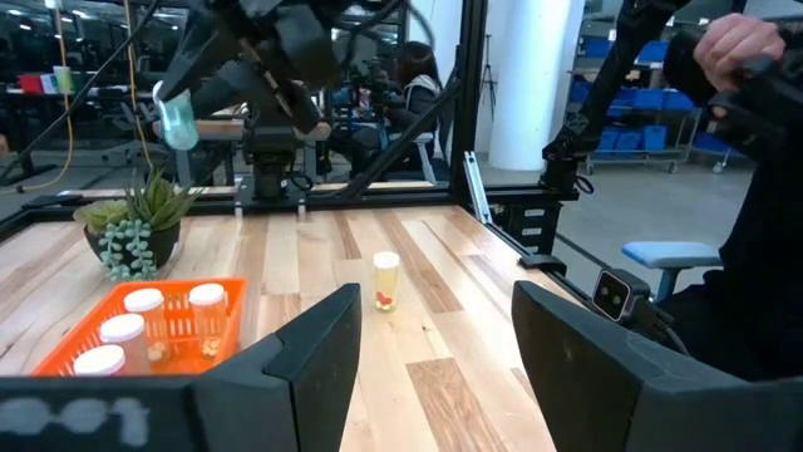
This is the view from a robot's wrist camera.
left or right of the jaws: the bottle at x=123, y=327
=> Left.
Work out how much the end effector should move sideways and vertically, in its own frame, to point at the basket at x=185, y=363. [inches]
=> The in-plane displacement from the gripper axis to the basket at x=185, y=363 amounts to 7.9 in to the left and 6.8 in down.
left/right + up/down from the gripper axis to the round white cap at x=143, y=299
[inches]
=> The gripper should go 8.8 in to the left and 4.3 in down.
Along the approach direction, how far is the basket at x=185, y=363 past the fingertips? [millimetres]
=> 193 mm forward.
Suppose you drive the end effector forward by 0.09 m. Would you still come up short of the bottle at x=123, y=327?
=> Yes.
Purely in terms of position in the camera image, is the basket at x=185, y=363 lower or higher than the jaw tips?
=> In the camera image, the basket at x=185, y=363 appears lower than the jaw tips.
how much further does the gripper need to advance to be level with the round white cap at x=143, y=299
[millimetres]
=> Approximately 193 mm.
